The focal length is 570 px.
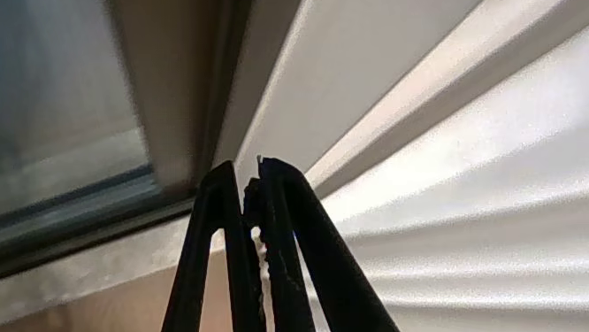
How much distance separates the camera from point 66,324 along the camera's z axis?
4.078 ft

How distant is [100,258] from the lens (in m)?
1.22

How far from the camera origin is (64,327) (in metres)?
1.24

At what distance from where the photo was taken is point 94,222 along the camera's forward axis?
1.22m

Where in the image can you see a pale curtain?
[528,139]

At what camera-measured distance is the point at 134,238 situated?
4.094 feet

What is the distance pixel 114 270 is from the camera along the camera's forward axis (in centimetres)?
122.9
